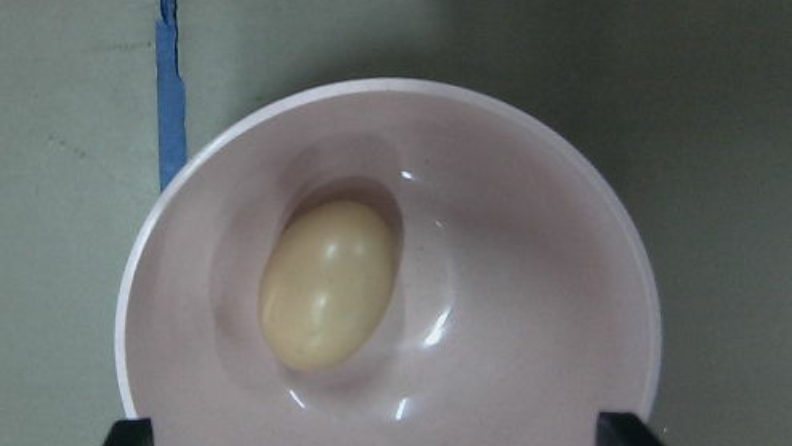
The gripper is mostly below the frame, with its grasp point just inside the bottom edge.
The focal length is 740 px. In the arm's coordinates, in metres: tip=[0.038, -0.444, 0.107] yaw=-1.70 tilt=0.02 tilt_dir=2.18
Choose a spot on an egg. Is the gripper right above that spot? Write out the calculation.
Egg: pixel (331, 268)
Where the gripper would land: (355, 316)
Offset right in the image ≈ -0.008 m
Offset up in the image ≈ 0.015 m
Image right, in the arm's axes = (cos(yaw), sin(yaw)) = (cos(-1.70), sin(-1.70)) = (-0.129, -0.992)
Image up, in the arm's axes = (-sin(yaw), cos(yaw)) = (0.992, -0.129)
Move = offset right × image right + offset up × image up = -0.008 × (-0.129, -0.992) + 0.015 × (0.992, -0.129) = (0.016, 0.006) m
New position = tip + move = (0.038, -0.444) + (0.016, 0.006) = (0.054, -0.438) m
Length of the move = √(0.016² + 0.006²) = 0.017 m
Lined up (within 0.02 m)? 0.017 < 0.02, so yes
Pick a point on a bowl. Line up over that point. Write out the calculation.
Bowl: pixel (444, 440)
Where the gripper would land: (355, 316)
Offset right in the image ≈ 0.030 m
Offset up in the image ≈ -0.046 m
Image right, in the arm's axes = (cos(yaw), sin(yaw)) = (cos(-1.70), sin(-1.70)) = (-0.129, -0.992)
Image up, in the arm's axes = (-sin(yaw), cos(yaw)) = (0.992, -0.129)
Move = offset right × image right + offset up × image up = 0.030 × (-0.129, -0.992) + (-0.046) × (0.992, -0.129) = (-0.050, -0.024) m
New position = tip + move = (0.038, -0.444) + (-0.050, -0.024) = (-0.012, -0.468) m
Length of the move = √((-0.050)² + (-0.024)²) = 0.055 m
Lined up to begin with (within 0.02 m)? 0.055 ≥ 0.02, so no
